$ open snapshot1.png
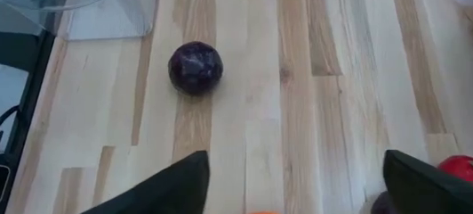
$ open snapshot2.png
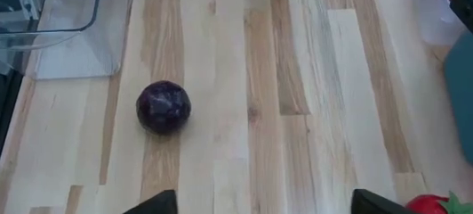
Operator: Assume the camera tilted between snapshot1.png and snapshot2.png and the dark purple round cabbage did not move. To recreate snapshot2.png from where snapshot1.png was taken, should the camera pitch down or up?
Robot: up
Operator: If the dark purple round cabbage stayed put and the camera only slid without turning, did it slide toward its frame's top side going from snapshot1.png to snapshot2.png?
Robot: yes
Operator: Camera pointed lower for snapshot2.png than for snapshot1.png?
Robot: no
